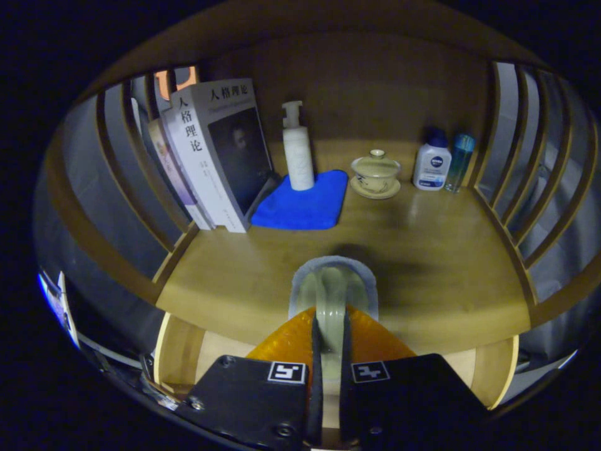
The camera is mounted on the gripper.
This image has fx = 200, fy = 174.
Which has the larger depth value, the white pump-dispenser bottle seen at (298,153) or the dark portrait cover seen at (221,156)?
white pump-dispenser bottle

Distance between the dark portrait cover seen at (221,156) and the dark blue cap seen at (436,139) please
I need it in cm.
32.4

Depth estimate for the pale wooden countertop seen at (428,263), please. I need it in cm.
20.9

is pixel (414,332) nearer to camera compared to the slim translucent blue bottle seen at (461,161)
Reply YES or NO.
YES

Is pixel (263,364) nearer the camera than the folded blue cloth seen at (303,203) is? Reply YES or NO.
YES

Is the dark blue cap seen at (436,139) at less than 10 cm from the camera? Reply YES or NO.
NO

